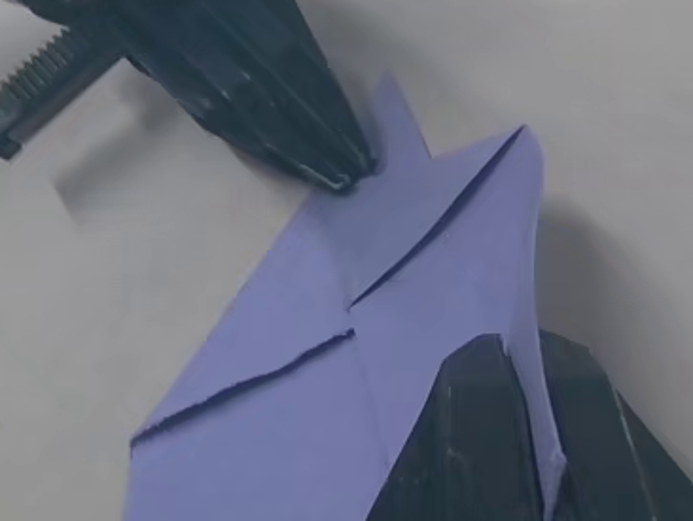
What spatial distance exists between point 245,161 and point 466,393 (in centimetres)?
12.2

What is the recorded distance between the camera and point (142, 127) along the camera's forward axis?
206mm

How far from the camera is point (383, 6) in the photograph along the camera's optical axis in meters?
0.198

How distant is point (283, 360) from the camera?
0.137 metres

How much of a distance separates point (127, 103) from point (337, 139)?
0.079 meters

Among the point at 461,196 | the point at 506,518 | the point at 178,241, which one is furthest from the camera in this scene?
the point at 178,241

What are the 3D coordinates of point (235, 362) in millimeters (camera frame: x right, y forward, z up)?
(-20, 142, -19)

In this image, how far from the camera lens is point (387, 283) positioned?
13.4 cm

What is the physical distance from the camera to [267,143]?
16.5 centimetres

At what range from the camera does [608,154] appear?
14.0 centimetres

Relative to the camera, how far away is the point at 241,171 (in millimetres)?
184

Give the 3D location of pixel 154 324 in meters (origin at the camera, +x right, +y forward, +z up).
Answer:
(-0.041, 0.166, -0.014)

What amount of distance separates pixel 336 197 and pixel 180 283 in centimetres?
4.0

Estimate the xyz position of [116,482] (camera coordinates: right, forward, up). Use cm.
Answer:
(-4.3, 14.4, -4.2)

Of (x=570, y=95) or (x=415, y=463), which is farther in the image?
(x=570, y=95)

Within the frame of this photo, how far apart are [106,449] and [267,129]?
0.073 m

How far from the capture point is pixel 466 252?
0.125 metres

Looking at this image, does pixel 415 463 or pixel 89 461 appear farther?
pixel 89 461

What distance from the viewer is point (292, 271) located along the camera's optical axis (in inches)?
5.92

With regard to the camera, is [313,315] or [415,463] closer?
[415,463]

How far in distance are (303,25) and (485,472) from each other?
131 mm

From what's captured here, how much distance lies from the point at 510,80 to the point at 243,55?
6.0 centimetres

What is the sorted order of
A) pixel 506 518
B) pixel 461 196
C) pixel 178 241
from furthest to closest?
pixel 178 241 → pixel 461 196 → pixel 506 518
